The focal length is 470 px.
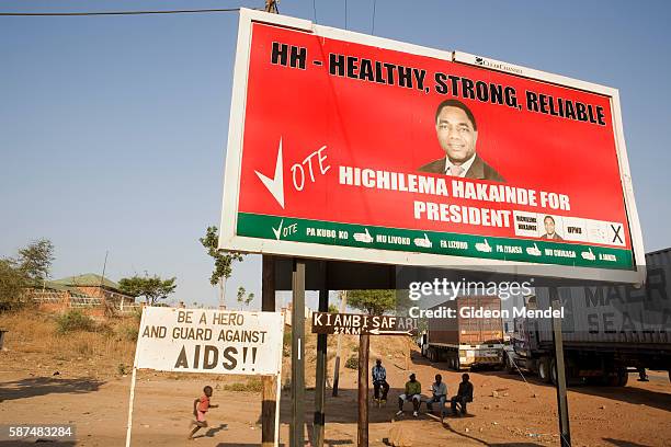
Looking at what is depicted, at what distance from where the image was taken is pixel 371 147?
836 cm

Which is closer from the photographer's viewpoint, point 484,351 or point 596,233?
point 596,233

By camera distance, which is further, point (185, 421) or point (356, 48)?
point (185, 421)

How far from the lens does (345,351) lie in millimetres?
36969

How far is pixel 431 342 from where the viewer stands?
126ft

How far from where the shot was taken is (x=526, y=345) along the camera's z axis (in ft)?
83.0

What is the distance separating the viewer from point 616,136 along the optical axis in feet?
34.8

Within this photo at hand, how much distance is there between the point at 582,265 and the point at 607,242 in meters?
0.93

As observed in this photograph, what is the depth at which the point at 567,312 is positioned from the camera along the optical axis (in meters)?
21.0

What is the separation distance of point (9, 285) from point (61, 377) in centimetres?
2091

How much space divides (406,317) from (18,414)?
12514mm

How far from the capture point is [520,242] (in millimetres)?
9023

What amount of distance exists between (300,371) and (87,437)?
7.40 metres

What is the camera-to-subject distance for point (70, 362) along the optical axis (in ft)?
92.3

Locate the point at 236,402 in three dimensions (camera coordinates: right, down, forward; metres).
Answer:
(-3.97, 7.18, 18.81)

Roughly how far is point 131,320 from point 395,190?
38962mm

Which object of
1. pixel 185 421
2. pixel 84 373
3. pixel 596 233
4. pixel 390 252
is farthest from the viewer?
pixel 84 373

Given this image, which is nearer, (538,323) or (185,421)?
(185,421)

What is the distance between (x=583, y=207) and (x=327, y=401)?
46.0 feet

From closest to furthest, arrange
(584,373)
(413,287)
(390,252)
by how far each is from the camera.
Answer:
(390,252), (413,287), (584,373)

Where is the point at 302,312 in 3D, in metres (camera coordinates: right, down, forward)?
(-0.51, 1.37, 7.19)

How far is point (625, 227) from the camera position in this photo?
10.0 meters

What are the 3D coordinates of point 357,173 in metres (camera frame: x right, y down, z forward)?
(0.39, -0.86, 8.12)
